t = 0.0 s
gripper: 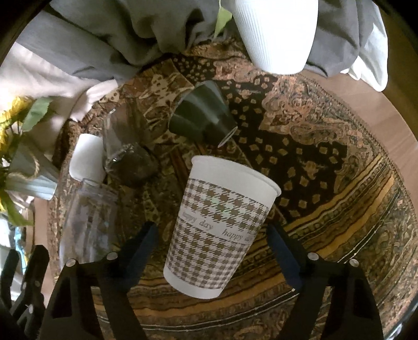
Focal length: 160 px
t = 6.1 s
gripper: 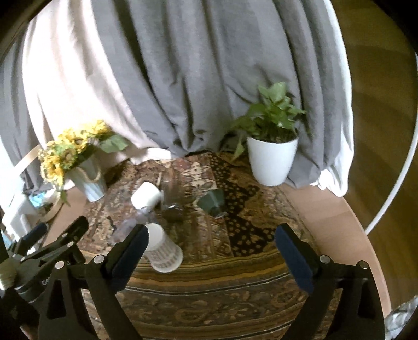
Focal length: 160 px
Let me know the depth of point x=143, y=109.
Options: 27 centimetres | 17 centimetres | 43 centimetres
43 centimetres

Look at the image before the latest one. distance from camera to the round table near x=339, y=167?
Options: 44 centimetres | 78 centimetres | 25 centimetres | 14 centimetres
14 centimetres

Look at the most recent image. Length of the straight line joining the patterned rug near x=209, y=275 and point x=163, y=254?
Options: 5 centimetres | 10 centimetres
10 centimetres

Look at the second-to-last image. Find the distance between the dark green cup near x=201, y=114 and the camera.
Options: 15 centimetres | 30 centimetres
15 centimetres

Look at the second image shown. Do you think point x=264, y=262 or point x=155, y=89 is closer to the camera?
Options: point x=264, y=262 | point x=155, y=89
point x=264, y=262

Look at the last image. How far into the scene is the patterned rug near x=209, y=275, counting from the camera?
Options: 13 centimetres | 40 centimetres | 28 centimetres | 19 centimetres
28 centimetres

